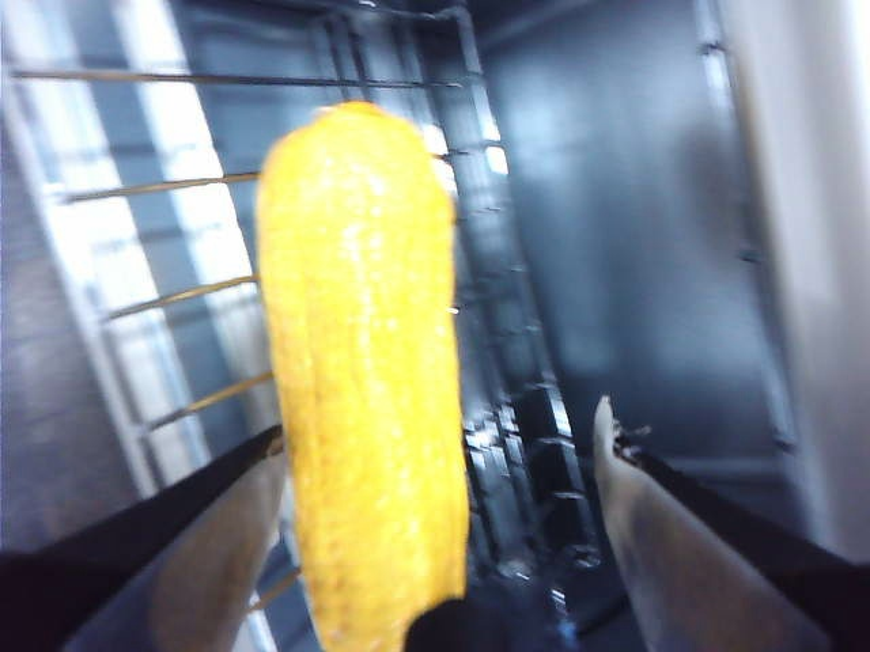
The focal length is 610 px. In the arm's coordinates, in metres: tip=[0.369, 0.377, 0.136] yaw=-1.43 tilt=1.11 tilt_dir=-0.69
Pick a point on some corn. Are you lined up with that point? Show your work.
Corn: at (360, 341)
Spot straight below the gripper: (441, 442)
Offset right in the picture ~ -0.022 m
Offset up in the picture ~ 0.019 m
Picture right, in the arm's axes = (cos(yaw), sin(yaw)) = (cos(-1.43), sin(-1.43)) = (0.140, -0.990)
Picture up, in the arm's axes = (-sin(yaw), cos(yaw)) = (0.990, 0.140)
Move = offset right * picture right + offset up * picture up = -0.022 * (0.140, -0.990) + 0.019 * (0.990, 0.140) = (0.016, 0.024) m
Goal = tip + move = (0.369, 0.377) + (0.016, 0.024) = (0.385, 0.401) m
Length of the move = sqrt(0.016**2 + 0.024**2) = 0.029 m
Lined up (within 0.02 m)? 0.029 >= 0.02, so no
